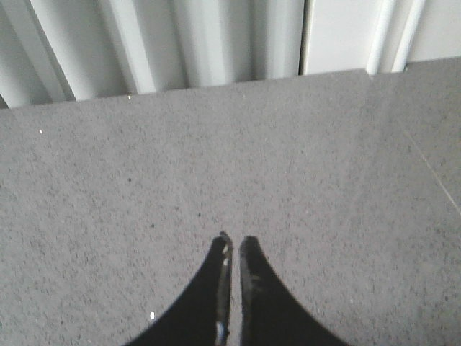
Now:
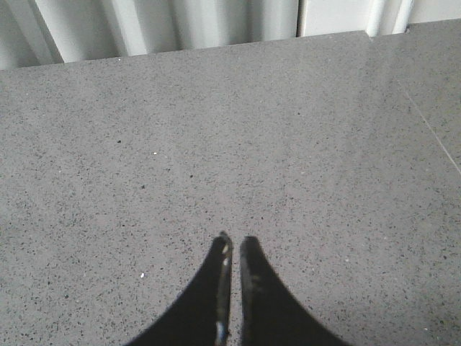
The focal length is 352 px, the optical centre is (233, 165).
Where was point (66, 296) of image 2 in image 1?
[79, 336]
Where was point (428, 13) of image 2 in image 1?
[426, 52]
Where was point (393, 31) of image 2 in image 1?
[392, 69]
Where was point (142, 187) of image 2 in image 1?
[152, 225]
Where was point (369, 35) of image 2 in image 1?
[369, 73]
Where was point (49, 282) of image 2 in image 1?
[62, 322]
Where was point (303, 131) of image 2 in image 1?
[307, 170]
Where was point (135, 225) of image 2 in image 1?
[145, 264]
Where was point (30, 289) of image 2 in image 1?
[44, 329]
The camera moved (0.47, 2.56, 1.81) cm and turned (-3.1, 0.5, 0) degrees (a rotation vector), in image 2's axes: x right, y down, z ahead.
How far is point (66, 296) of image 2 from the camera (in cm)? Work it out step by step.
In image 1: (79, 336)
Lens distortion: small
Corrected for the turn = (79, 336) rotated by (3.1, -0.5, 0) degrees = (79, 314)
Disparity in y = 314 − 296 = 18 px
Pixels from centre = 314 − 165 = 149 px
Depth = (focal length × move down − pixels from centre × move ahead) ÷ disparity = (352 × 2.56 − 149 × 1.81) ÷ 18 = (901.12 − 269.69) ÷ 18 = 631.43 ÷ 18 = 35.1 cm
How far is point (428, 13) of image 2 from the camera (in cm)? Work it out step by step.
In image 1: (426, 52)
Lens distortion: small
Corrected for the turn = (426, 52) rotated by (3.1, -0.5, 0) degrees = (426, 31)
Disparity in y = 31 − 13 = 18 px
Pixels from centre = 31 − 165 = -134 px
Depth = (focal length × move down − pixels from centre × move ahead) ÷ disparity = (352 × 2.56 − (-134) × 1.81) ÷ 18 = (901.12 − (-242.54)) ÷ 18 = 1143.66 ÷ 18 = 63.5 cm
